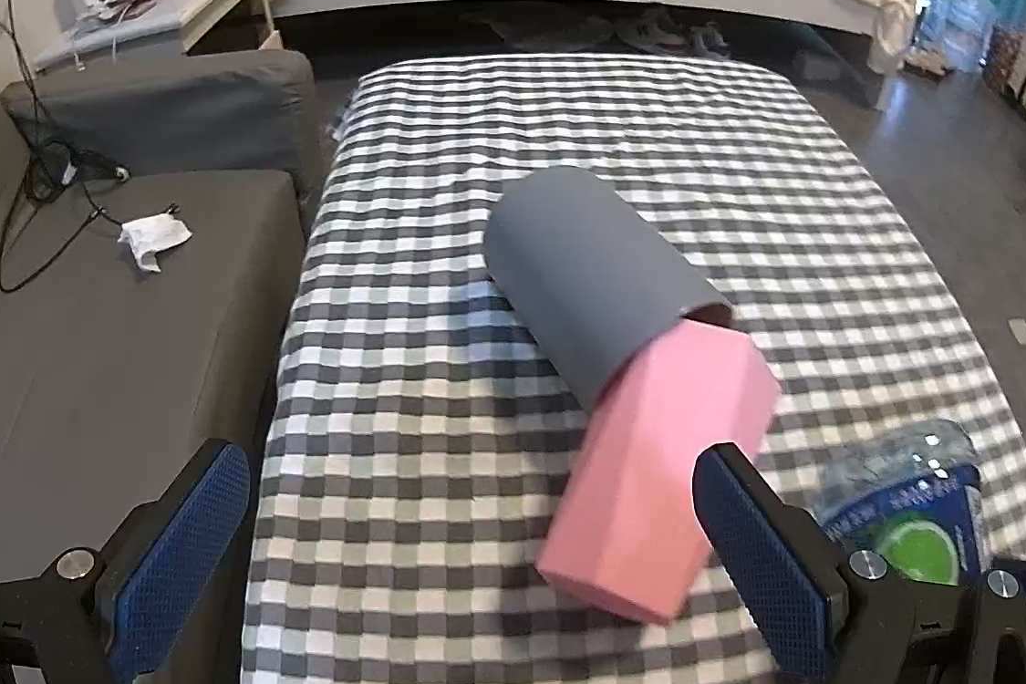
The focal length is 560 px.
Q1. How wide is the grey tube at (588, 275) from the gripper's point of view?
A. 3.5 centimetres B. 6.6 centimetres C. 12.7 centimetres
A1. B.

Q2. What is the distance between the grey tube at (588, 275) and the pink box at (624, 547), measured point to point?
A. 9.9 centimetres B. 104.7 centimetres C. 21.7 centimetres D. 47.7 centimetres
A2. A.

Q3. Ranking the pink box at (624, 547) and the grey tube at (588, 275) by distance from the camera, which comes out farther?
A. the pink box B. the grey tube
A3. B.

